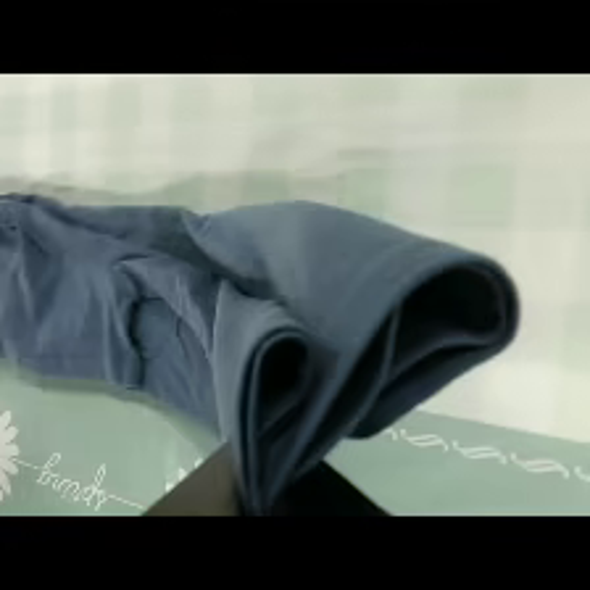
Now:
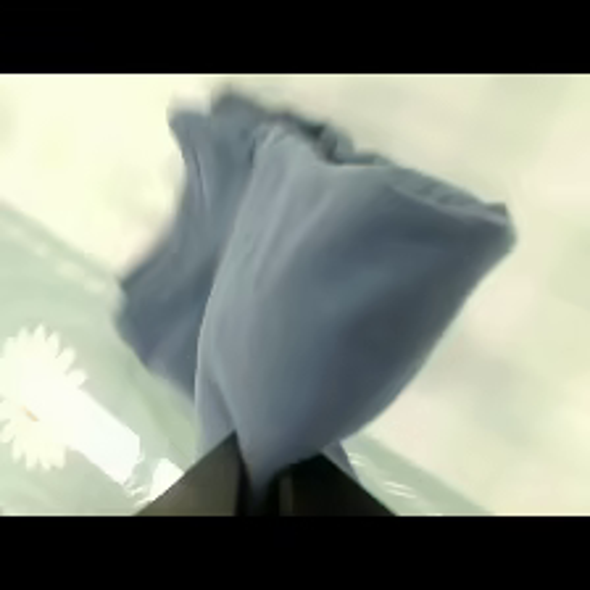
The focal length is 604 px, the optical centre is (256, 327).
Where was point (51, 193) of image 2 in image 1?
out of view
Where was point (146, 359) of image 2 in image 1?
[47, 371]
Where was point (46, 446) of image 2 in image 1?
out of view
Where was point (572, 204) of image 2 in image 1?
[249, 149]
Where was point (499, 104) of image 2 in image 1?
[197, 109]
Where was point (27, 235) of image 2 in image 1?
out of view
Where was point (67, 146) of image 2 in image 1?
out of view
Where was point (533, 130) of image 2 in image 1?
[217, 116]
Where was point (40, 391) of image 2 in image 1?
out of view
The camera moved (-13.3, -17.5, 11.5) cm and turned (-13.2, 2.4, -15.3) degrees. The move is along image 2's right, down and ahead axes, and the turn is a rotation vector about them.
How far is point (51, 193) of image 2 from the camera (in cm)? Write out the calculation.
Same point in image 1: out of view, so can't triangulate
Depth ≈ 49.5 cm
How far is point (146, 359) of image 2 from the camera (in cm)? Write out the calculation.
Same point in image 1: (47, 371)
Lens distortion: small
With the camera's turn undone = (47, 371) rotated by (13.2, -2.4, 15.3) degrees = (28, 169)
Disparity in y = 169 - 359 = -190 px
Pixels from centre = 169 - 327 = -158 px
Depth = (focal length × move down - pixels from centre × move ahead) / disparity = (604 × (-17.5) - (-158) × 11.5) / (-190) = (-10570 - (-1817)) / (-190) = -8753 / (-190) = 46.1 cm
